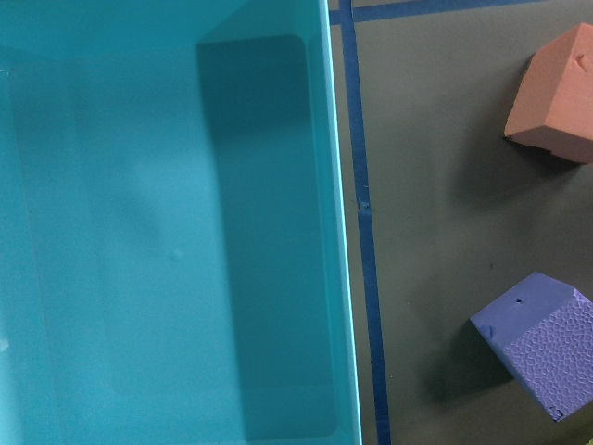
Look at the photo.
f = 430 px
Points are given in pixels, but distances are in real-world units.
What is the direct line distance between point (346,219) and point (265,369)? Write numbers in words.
thirteen centimetres
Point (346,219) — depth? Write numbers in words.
thirty-two centimetres
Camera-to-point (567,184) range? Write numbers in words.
thirty-one centimetres
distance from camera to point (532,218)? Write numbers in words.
thirty-one centimetres
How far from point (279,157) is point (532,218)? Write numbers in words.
nineteen centimetres
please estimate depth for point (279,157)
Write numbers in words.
thirty-two centimetres
